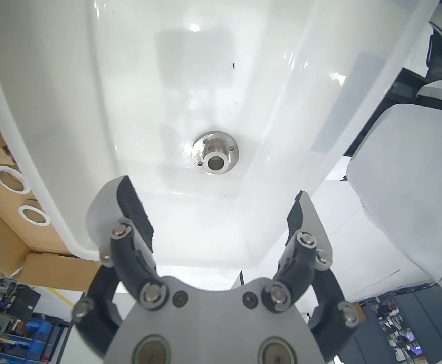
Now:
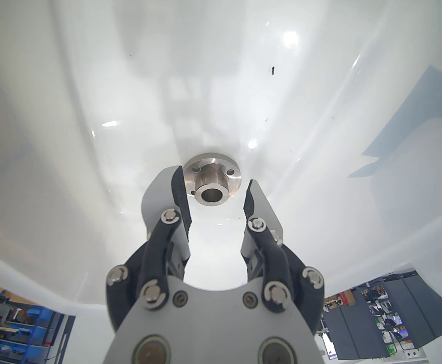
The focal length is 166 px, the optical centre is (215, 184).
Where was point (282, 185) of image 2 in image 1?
[258, 161]
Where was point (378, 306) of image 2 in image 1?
[390, 323]
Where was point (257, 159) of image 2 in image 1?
[233, 137]
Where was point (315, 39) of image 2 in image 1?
[262, 44]
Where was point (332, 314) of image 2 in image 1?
hidden
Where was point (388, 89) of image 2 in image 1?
[327, 76]
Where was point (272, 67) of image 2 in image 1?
[233, 63]
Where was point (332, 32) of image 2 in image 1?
[273, 38]
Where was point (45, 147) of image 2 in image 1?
[74, 126]
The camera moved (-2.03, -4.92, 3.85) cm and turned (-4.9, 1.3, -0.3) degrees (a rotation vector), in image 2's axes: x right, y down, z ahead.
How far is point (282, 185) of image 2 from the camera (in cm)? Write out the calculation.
Same point in image 1: (258, 161)
Lens distortion: small
With the camera's turn undone = (258, 161) rotated by (4.9, -1.3, 0.3) degrees = (255, 147)
Parallax in y = 147 − 185 = -38 px
Pixels from centre = 147 − 184 = -37 px
Depth = (focal length × move down − pixels from centre × move ahead) / parallax = (166 × (-4.92) − (-37) × 3.85) / (-38) = (-816.72 − (-142.45)) / (-38) = -674.27 / (-38) = 17.7 cm
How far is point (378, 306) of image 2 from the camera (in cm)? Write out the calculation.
Same point in image 1: (390, 323)
Lens distortion: too large to triangulate
Estimated depth ≈ 358.5 cm
